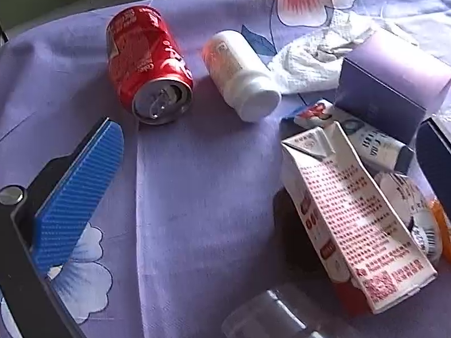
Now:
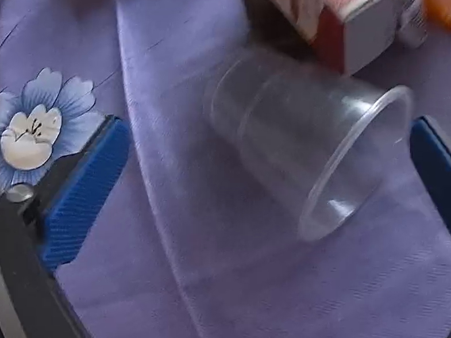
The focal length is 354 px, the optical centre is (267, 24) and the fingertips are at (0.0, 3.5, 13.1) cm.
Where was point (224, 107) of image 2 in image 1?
[245, 337]
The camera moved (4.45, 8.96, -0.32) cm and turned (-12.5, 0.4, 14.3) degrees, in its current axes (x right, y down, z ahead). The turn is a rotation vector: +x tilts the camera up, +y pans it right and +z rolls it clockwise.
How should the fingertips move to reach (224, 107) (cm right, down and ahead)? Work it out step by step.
In image 1: (245, 337)
Lens distortion: too large to triangulate
Depth ≈ 16.1 cm
Right of the camera = (x - centre x) × depth / focal length = (224 - 267) × 16.1 / 354 = -2.0 cm
Down from the camera = (y - centre y) × depth / focal length = (107 - 24) × 16.1 / 354 = 3.8 cm
From the fingertips = (right, down, depth) - fingertips = (-2.0, 3.8, 16.1) - (0.0, 3.5, 13.1) = (-2.0, 0.3, 3.0) cm
Between the fingers? no
